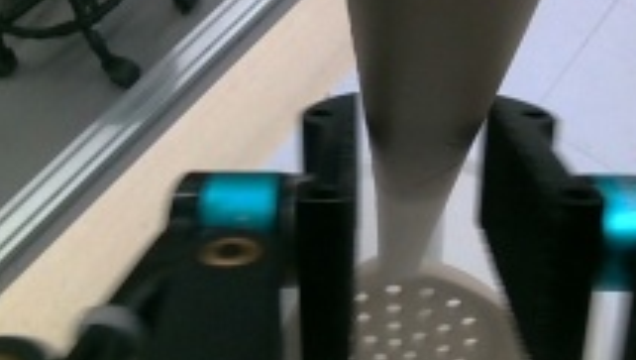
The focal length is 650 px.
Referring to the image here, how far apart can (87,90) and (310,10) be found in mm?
938

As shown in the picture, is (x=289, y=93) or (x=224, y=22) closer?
(x=289, y=93)

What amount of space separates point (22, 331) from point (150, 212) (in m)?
0.107

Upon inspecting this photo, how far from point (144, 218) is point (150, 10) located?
105.4 cm

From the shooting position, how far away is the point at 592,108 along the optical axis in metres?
0.445

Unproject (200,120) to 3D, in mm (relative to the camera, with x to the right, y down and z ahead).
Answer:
(-87, -45, 490)

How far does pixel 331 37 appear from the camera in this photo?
19.83 inches

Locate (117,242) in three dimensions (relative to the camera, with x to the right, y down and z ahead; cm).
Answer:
(-13.5, 4.1, 45.2)

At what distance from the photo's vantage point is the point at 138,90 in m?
1.324

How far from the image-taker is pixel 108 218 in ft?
1.518

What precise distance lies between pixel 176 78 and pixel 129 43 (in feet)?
0.491

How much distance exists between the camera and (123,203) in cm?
46.6

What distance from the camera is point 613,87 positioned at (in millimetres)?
449

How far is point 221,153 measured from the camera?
1.549 ft

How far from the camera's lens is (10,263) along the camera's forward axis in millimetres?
1209

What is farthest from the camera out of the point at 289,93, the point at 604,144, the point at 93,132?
the point at 93,132

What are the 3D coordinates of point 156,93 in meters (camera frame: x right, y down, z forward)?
(-0.325, -0.176, 1.314)

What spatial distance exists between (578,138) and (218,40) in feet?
3.337

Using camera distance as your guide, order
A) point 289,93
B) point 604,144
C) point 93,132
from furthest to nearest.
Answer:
point 93,132, point 289,93, point 604,144

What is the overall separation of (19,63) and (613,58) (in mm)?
1268

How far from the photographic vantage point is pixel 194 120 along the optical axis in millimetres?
491
